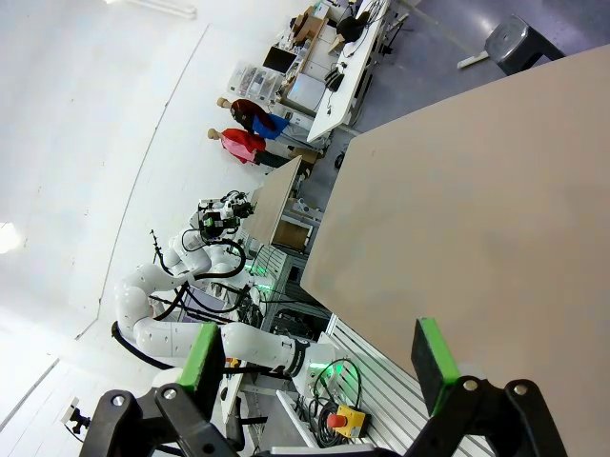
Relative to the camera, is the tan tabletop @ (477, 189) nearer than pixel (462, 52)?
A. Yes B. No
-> A
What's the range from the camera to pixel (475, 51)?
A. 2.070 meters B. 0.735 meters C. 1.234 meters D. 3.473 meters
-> A
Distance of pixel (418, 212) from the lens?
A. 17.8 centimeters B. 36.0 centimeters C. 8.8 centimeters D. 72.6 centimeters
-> D
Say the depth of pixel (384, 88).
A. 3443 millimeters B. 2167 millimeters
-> A
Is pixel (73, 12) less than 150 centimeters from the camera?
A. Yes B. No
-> B
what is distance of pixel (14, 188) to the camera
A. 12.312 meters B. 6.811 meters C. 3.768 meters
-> C
